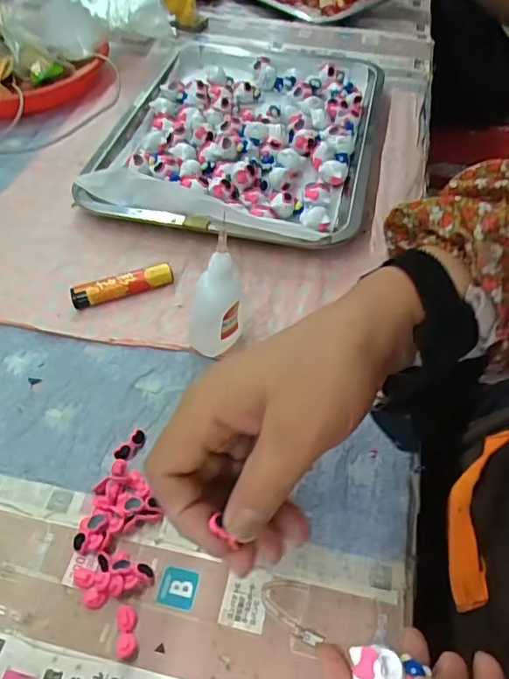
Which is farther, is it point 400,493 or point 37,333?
point 37,333

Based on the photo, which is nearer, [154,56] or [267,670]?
[267,670]

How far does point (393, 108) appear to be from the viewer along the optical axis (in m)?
0.60

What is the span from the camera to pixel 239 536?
0.829 ft

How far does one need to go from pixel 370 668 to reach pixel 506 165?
0.865 feet

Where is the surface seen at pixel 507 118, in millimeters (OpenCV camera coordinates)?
(489, -427, 1050)

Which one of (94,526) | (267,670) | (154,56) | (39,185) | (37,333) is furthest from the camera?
(154,56)

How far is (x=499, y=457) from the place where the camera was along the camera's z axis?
15.69 inches

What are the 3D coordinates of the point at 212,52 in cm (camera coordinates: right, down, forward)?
(-5.1, -34.2, 64.8)

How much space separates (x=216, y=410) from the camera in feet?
0.80

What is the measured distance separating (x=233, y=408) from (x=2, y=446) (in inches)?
7.52

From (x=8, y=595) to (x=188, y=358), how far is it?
182mm

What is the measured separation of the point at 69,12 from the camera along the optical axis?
0.64 meters

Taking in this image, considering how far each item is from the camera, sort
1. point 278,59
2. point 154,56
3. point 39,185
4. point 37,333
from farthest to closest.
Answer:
point 154,56 > point 278,59 > point 39,185 > point 37,333

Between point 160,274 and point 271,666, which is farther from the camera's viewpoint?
point 160,274

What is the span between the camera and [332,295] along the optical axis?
442mm

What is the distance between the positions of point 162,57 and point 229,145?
282 mm

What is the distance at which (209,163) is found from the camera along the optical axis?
0.52 meters

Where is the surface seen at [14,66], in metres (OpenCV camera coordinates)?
(-0.280, -0.317, 0.633)

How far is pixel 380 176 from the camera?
21.11 inches

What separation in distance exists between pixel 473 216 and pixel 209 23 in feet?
1.91

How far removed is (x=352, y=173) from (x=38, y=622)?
44.3cm

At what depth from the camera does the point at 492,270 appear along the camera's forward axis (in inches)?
10.60
